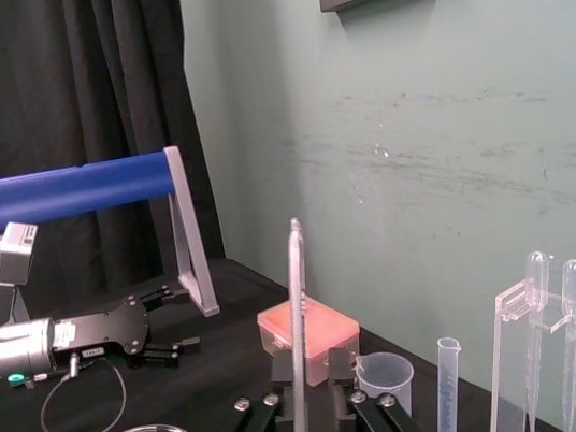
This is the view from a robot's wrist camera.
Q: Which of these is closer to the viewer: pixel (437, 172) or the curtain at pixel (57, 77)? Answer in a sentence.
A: When pixel (437, 172) and the curtain at pixel (57, 77) are compared by distance to the camera, the closer is pixel (437, 172).
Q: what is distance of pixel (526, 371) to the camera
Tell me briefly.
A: The camera sees pixel (526, 371) at a depth of 316 mm.
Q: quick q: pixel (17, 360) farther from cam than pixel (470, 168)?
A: no
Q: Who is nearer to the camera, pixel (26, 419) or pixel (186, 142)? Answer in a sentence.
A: Weighing pixel (26, 419) against pixel (186, 142) for camera distance, the nearer is pixel (26, 419).
